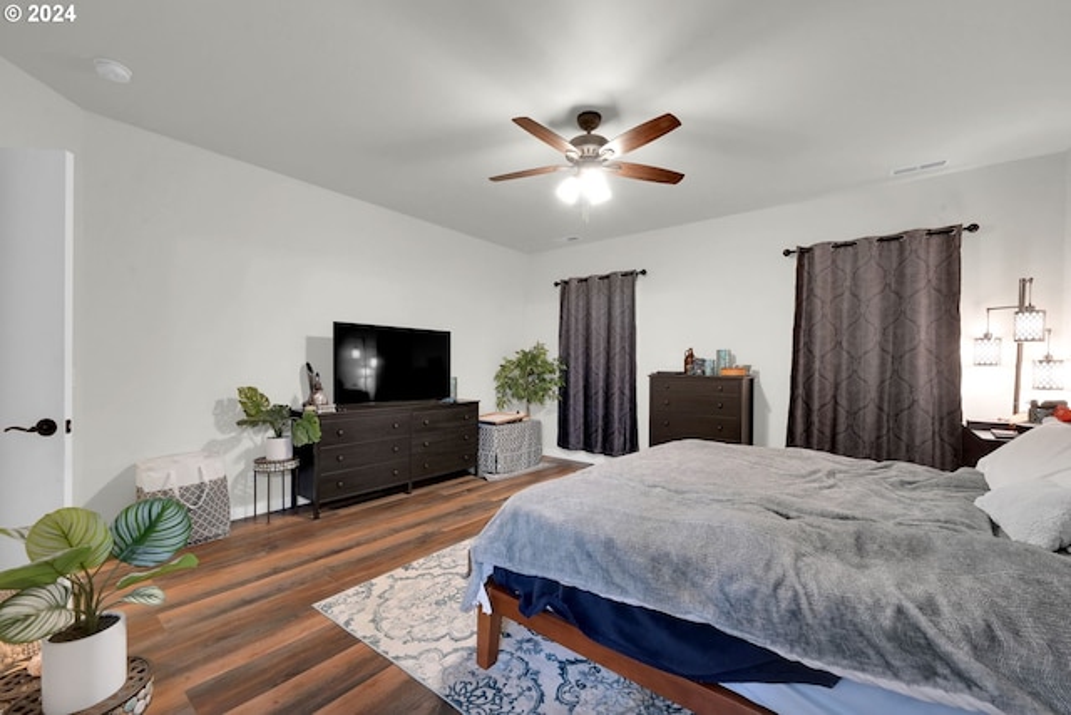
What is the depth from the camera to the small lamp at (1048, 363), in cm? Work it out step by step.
Edge pixels: (1048, 328), (1045, 391)
True size across the view ≈ 40.6 cm
Size in the image = √((1048 - 1045)² + (391 - 328)²) = 63 px
Focal length ≈ 440 px
Depth = focal length × true size / size in the image = 440 × 40.6 / 63 = 283.6 cm
